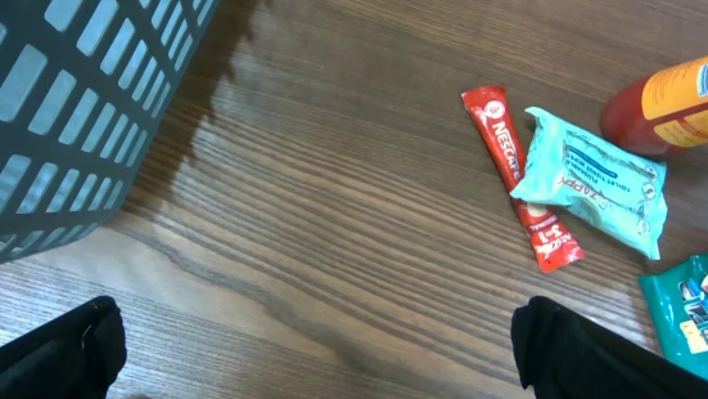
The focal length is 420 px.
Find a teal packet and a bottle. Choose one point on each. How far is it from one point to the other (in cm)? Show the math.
Teal packet: at (585, 176), depth ≈ 30.3 cm
Bottle: at (671, 112), depth ≈ 28.4 cm
Gap in the image plane ≈ 6.5 cm
Depth gap = 30.3 - 28.4 = 1.9 cm
Total distance = √(gap in the image plane² + depth gap²) = √(6.5² + 1.9²) = 6.8 cm
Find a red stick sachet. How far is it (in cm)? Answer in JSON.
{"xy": [557, 246], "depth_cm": 31.7}
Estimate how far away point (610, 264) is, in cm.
32.8
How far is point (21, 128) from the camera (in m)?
0.161
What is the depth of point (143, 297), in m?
0.306
